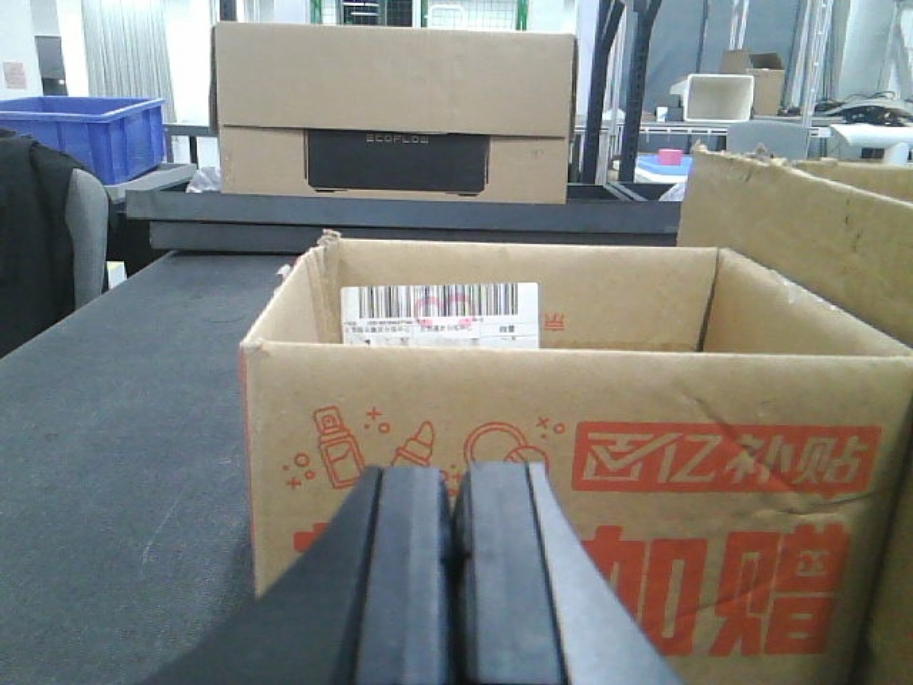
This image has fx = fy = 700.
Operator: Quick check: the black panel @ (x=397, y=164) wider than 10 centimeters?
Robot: No
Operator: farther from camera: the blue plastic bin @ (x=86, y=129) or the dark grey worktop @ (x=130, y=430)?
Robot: The blue plastic bin
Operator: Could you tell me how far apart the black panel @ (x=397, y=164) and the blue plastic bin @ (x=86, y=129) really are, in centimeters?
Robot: 84.5 centimeters
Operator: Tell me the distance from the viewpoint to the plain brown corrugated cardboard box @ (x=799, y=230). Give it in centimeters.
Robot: 33.2 centimeters
